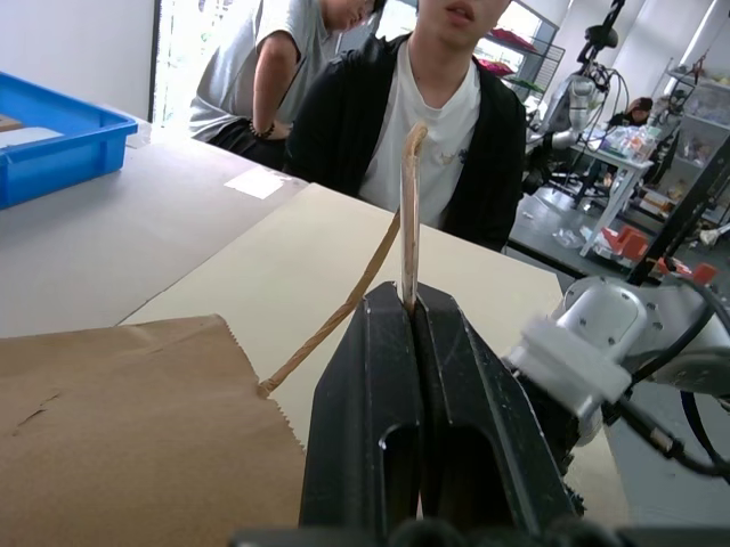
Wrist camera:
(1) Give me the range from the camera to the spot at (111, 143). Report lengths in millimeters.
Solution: Maybe 515 mm.
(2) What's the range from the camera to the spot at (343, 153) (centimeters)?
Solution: Depth: 92.9 cm.
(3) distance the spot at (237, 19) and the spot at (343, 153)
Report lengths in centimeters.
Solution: Approximately 64.4 cm.
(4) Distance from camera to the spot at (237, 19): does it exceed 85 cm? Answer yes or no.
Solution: yes
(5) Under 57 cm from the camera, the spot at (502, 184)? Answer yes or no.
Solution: no
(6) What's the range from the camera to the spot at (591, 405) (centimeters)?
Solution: I'd say 21.8 cm.
